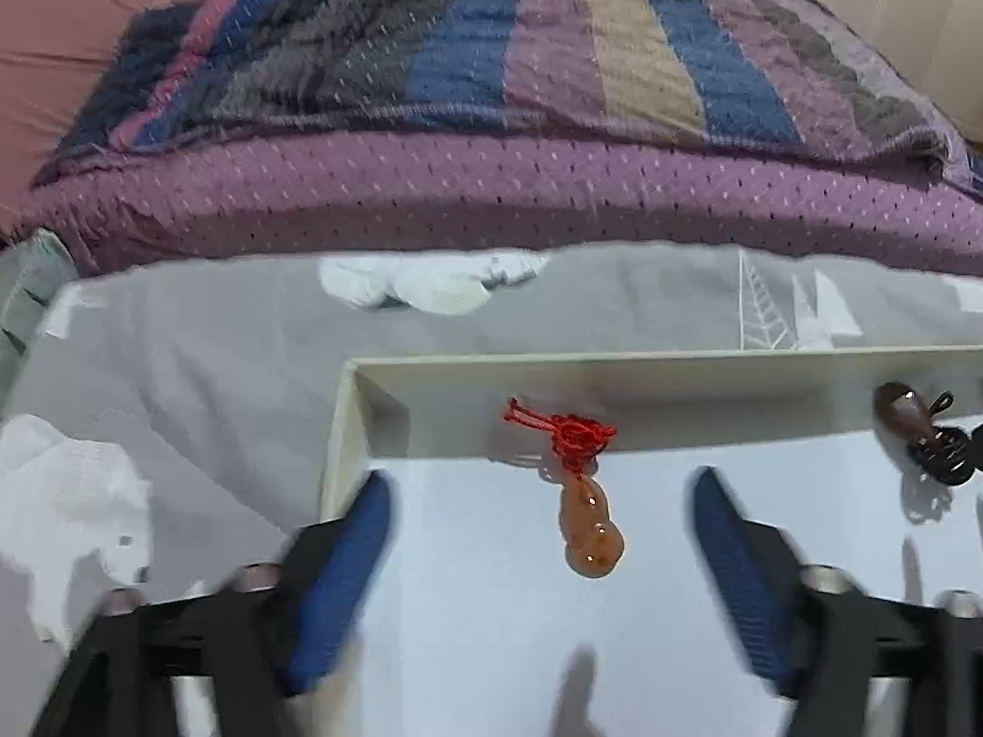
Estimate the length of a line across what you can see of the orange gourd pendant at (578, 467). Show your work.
Real size ~ 5.5 cm
Edge pixels: (555, 414), (619, 561)
Size in the image = sqrt((619 - 555)**2 + (561 - 414)**2) = 160 px
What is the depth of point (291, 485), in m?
0.168
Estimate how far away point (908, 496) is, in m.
0.174
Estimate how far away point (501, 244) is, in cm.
75.9
